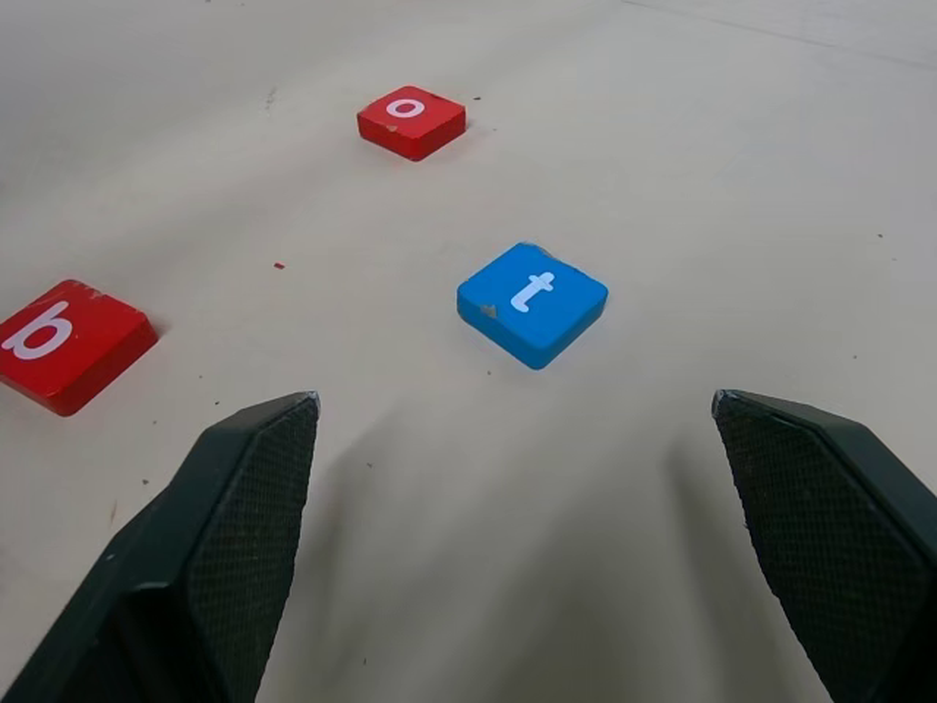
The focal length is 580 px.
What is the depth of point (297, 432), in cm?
9.0
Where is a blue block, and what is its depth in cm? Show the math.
Pixel: (529, 300)
Edges: (485, 268), (578, 334)
Apparent size = sqrt((578 - 485)^2 + (334 - 268)^2) = 114 px
True size ≈ 3.0 cm
Depth = focal length * true size / apparent size = 580 * 3.0 / 114 = 15.3 cm
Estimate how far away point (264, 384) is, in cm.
13.6
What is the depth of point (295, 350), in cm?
14.2
